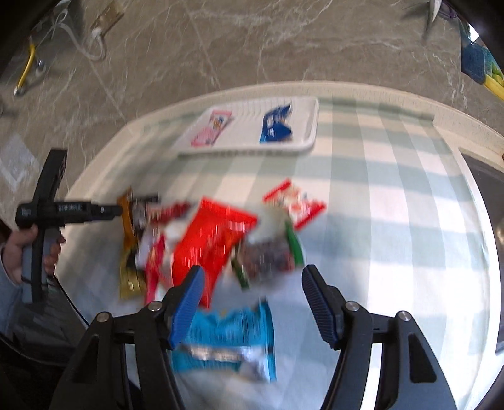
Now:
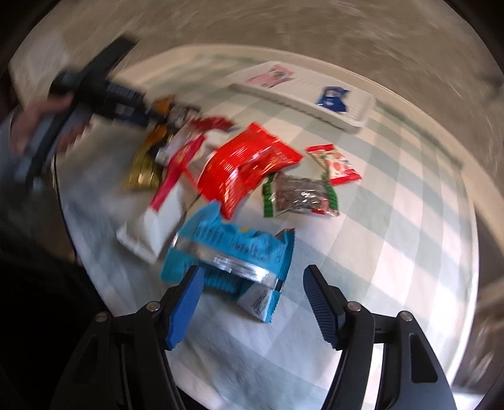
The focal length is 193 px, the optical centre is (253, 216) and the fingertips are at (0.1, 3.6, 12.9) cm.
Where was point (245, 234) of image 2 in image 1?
[223, 320]
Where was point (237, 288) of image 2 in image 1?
[234, 365]
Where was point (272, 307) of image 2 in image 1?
[272, 367]
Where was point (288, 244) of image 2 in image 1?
[265, 313]
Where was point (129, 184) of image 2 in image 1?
[124, 292]
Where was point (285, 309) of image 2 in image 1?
[285, 366]
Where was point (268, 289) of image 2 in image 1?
[259, 359]
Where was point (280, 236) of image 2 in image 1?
[256, 309]
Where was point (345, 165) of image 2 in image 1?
[305, 201]
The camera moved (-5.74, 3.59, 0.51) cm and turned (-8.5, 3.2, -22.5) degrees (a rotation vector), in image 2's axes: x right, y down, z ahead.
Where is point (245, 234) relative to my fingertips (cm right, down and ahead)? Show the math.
Match in image 1: (223, 320)
Lens distortion: too large to triangulate
Depth by eye ≈ 15.0 cm
Right of the camera = (x − centre x) × depth ÷ focal length = (245 − 253) × 15.0 ÷ 193 = -0.6 cm
Down from the camera = (y − centre y) × depth ÷ focal length = (234 − 216) × 15.0 ÷ 193 = 1.4 cm
Offset = (right, down, depth) − fingertips = (-0.6, 1.4, 15.0) − (0.1, 3.6, 12.9) = (-0.7, -2.2, 2.1) cm
Would closing now pinch that exact spot? no
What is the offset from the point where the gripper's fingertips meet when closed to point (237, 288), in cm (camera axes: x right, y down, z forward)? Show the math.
Match in image 1: (234, 365)
Lens distortion: too large to triangulate
Depth by eye ≈ 14.8 cm
Right of the camera ≈ -1.3 cm
Down from the camera ≈ 5.8 cm
Offset = (right, down, depth) − fingertips = (-1.3, 5.8, 14.8) − (0.1, 3.6, 12.9) = (-1.4, 2.2, 1.9) cm
Would closing now pinch that exact spot? no
